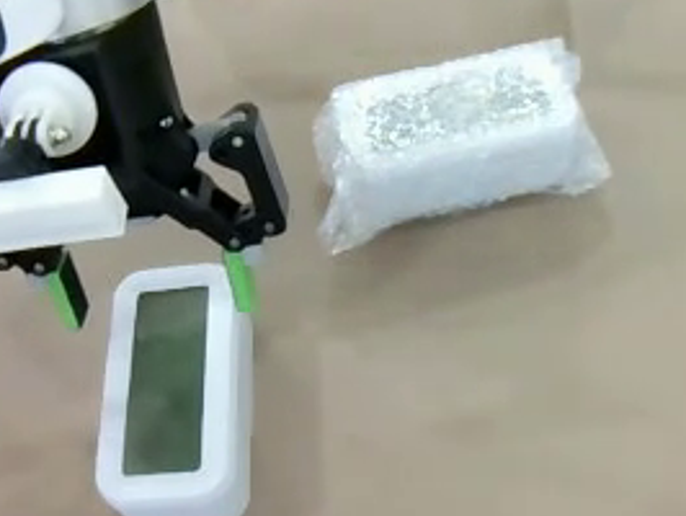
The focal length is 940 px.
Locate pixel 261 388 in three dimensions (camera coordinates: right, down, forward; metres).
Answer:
(-0.045, 0.071, 0.513)

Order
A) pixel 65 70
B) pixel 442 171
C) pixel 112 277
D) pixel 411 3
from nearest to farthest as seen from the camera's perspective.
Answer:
pixel 65 70 < pixel 442 171 < pixel 112 277 < pixel 411 3

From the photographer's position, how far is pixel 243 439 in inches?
18.50

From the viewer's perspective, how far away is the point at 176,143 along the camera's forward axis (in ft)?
1.339

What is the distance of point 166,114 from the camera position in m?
0.402

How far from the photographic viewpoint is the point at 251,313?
0.539 m

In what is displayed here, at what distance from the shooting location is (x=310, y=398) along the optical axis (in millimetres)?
505

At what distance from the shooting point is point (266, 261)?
1.842ft

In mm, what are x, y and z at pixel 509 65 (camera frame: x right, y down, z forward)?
(99, -117, 554)

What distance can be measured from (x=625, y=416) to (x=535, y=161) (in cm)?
15.6

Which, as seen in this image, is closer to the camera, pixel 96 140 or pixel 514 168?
pixel 96 140

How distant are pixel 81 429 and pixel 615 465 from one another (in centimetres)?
29.4

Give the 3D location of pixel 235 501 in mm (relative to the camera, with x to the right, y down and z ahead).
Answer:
(-54, 121, 455)

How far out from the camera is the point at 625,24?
64.1cm

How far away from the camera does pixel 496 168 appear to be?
1.745 ft

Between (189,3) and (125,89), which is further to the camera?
(189,3)

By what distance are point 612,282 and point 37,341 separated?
344 mm

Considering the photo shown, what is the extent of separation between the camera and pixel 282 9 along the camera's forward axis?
698mm

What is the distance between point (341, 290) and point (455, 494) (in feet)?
0.463

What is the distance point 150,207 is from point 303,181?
0.186 metres

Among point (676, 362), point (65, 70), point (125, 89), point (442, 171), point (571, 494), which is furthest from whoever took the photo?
point (442, 171)

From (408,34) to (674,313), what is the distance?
0.283 m

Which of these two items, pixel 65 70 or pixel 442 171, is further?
pixel 442 171
